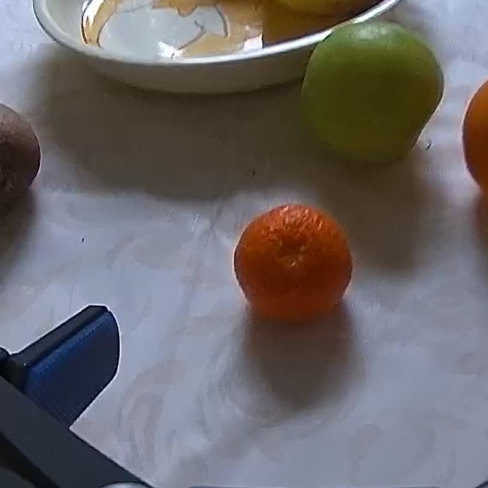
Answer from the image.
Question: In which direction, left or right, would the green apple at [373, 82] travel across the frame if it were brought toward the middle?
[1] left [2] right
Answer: 1

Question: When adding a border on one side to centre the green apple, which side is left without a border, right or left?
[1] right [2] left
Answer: 2

